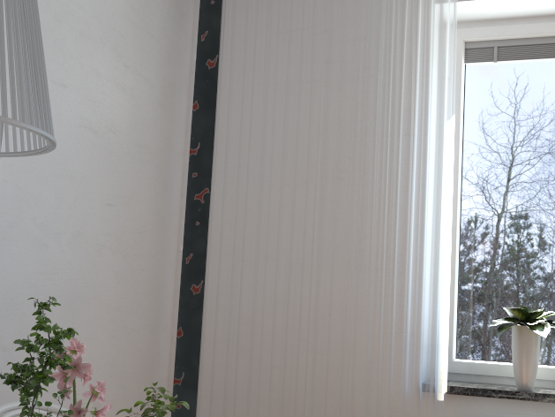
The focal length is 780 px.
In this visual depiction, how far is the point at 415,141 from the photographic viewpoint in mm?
3047

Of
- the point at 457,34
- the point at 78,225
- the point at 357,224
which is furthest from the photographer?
the point at 457,34

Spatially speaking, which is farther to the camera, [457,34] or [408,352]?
[457,34]

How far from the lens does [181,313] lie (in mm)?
3414

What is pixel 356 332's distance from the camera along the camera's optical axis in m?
3.01

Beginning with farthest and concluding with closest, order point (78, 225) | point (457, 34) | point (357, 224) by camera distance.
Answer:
point (457, 34)
point (357, 224)
point (78, 225)

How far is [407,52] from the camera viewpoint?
10.1ft

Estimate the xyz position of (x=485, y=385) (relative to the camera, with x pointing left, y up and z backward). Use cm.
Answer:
(-80, -68, -298)

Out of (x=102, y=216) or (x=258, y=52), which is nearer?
(x=102, y=216)

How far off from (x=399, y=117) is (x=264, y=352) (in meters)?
1.08

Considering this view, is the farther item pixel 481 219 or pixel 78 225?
pixel 481 219

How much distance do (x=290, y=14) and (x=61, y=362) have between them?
2370 millimetres

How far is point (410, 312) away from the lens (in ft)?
9.64

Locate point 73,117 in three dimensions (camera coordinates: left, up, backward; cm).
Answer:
(71, 32, -277)

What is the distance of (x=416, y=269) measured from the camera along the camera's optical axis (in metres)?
2.95

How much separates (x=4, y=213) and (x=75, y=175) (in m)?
0.37

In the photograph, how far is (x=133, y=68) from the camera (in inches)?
123

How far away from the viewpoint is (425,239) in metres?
2.95

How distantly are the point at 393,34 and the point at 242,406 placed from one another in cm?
161

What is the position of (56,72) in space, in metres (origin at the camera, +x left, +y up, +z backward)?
(0.74, 0.46, -2.69)

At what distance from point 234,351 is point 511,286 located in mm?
1162

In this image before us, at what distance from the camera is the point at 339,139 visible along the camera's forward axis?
124 inches

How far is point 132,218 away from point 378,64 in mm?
1160
